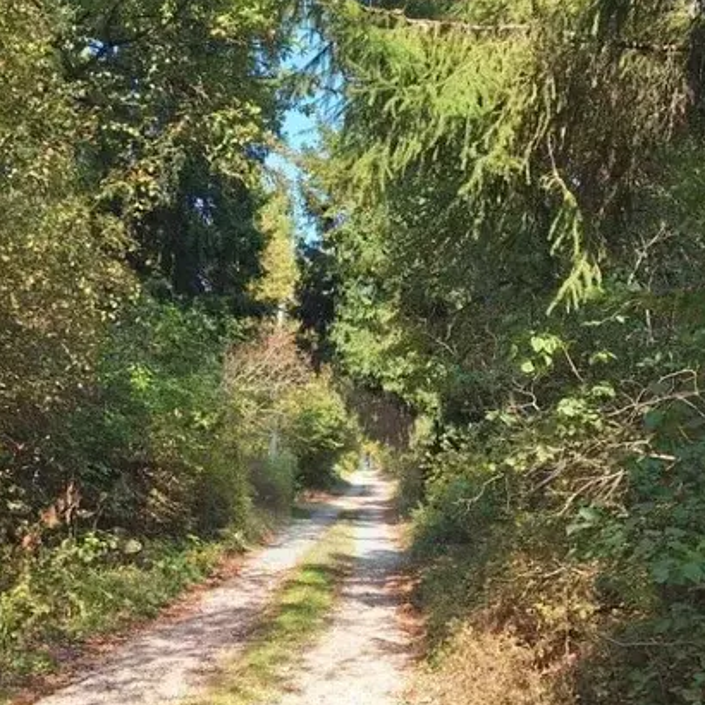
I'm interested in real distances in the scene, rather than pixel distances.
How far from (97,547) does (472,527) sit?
4707 mm

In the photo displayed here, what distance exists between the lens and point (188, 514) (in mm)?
17243

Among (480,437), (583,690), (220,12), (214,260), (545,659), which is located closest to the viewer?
(583,690)

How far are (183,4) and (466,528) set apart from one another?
36.7ft

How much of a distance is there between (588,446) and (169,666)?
4309 mm

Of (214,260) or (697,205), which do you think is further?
(214,260)

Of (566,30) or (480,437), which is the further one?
(480,437)

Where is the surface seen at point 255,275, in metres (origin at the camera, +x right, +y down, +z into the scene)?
(-2.24, -1.71, 23.51)

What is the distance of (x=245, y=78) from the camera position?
19.3 m

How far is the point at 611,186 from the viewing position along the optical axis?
6.91 meters

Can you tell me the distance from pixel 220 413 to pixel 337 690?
393 inches

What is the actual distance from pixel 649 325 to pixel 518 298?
7.62 feet

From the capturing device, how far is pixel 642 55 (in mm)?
6281

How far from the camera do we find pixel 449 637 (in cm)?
892

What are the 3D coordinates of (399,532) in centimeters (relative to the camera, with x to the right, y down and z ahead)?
(121, 463, 2560)

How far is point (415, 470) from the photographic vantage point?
86.5ft

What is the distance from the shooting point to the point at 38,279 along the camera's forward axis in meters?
10.2

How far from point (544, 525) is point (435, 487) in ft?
29.8

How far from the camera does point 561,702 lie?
5565 mm

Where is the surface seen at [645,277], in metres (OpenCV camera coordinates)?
(2.16, -0.53, 7.60)

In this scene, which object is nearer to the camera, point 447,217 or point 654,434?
point 654,434

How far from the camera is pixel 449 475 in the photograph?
13.8 meters

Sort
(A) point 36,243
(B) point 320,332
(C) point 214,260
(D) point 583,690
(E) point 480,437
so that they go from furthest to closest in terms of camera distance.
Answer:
(B) point 320,332
(C) point 214,260
(E) point 480,437
(A) point 36,243
(D) point 583,690
